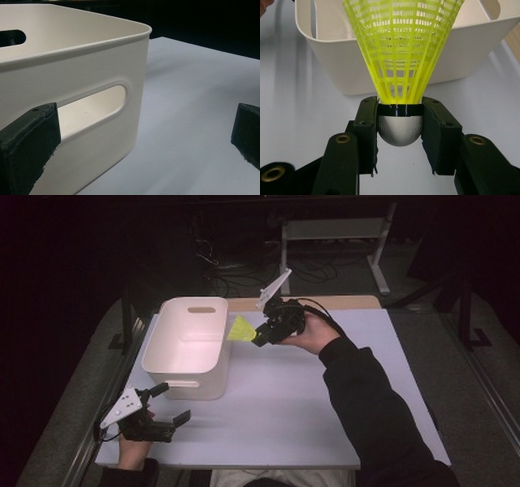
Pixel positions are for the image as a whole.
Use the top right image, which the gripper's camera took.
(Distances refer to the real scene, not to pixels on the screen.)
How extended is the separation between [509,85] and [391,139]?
322 mm

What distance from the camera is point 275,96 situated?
0.29m

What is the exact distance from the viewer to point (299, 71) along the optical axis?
12.35 inches

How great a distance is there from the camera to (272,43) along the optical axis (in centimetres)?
33.4

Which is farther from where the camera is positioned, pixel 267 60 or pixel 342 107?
pixel 267 60

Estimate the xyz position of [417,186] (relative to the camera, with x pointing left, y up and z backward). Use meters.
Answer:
(-0.038, -0.126, -0.250)

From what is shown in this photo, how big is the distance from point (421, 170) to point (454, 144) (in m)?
0.21

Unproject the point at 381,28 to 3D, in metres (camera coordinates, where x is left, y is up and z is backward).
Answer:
(0.003, 0.028, -0.070)

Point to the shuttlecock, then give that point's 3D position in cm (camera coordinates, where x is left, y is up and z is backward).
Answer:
[400,52], at (-0.4, 1.9, -7.3)

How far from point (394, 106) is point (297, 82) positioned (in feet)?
0.92

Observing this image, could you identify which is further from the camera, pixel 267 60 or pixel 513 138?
pixel 267 60

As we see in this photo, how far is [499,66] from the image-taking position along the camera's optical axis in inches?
13.38

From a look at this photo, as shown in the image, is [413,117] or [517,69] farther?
[517,69]

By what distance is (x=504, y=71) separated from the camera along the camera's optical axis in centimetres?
33.6

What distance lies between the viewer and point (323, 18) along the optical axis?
0.881 ft

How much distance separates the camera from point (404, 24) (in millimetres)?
69

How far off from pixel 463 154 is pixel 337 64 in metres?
0.17

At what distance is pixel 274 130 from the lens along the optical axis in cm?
26.9
